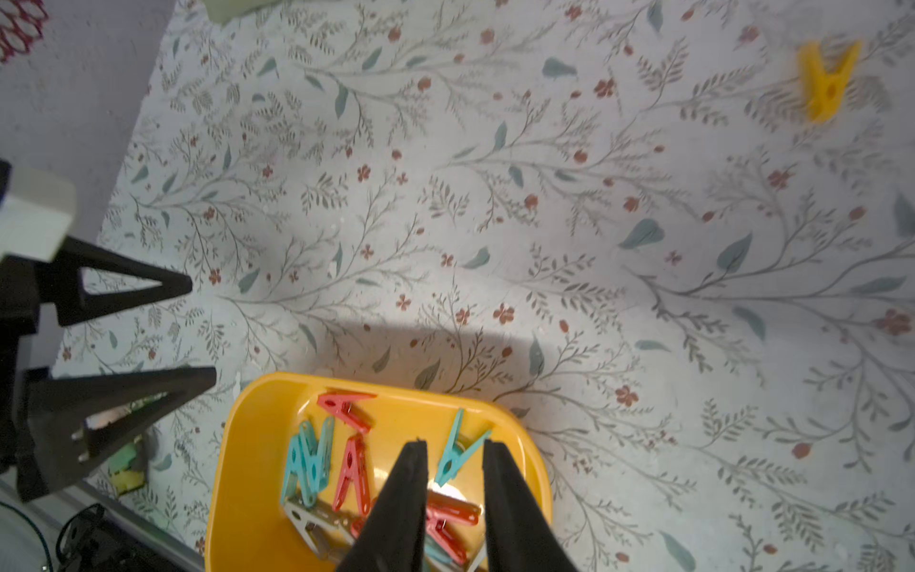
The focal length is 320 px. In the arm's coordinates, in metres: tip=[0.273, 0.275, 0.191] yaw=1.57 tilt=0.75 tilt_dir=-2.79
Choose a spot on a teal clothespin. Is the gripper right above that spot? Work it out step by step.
Teal clothespin: at (458, 453)
Going straight down, the gripper lands at: (522, 399)
Offset right in the image ~ -0.050 m
Offset up in the image ~ -0.038 m
Image right, in the arm's axes = (cos(yaw), sin(yaw)) = (cos(1.57), sin(1.57)) = (0.001, 1.000)
Image up, in the arm's axes = (-sin(yaw), cos(yaw)) = (-1.000, 0.001)
Move = offset right * image right + offset up * image up = -0.050 * (0.001, 1.000) + (-0.038) * (-1.000, 0.001) = (0.038, -0.050) m
Target = tip + move = (0.273, 0.275) + (0.038, -0.050) = (0.311, 0.225) m
Length of the move = sqrt(0.038**2 + (-0.050)**2) = 0.063 m
Lined up (within 0.02 m)? 0.063 >= 0.02, so no
